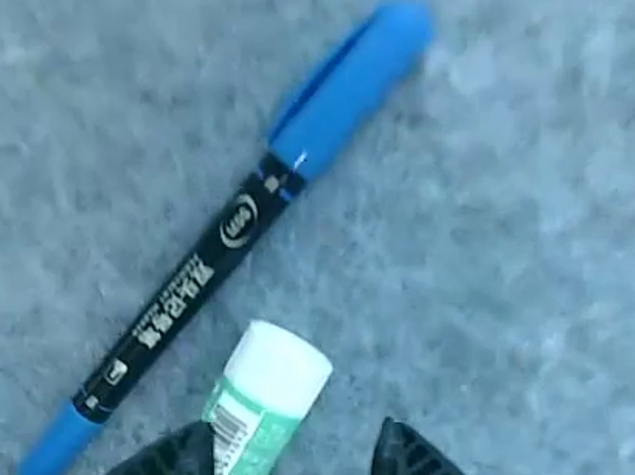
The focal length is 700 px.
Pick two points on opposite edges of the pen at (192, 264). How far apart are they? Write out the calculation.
Real span ≈ 14.5 cm
Endpoints: (18, 466), (419, 4)
Apparent span = √((419 − 18)² + (466 − 4)²) = 612 px
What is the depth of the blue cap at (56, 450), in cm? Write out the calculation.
Real span ≈ 1.0 cm
Endpoints: (40, 438), (72, 463)
Apparent span = √((72 − 40)² + (463 − 438)²) = 41 px
Distance from the camera = focal length × real span ÷ apparent span = 700 × 1.0 ÷ 41 = 17.1 cm
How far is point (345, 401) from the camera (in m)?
0.15
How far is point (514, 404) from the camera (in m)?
0.14
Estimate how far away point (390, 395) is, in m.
0.15
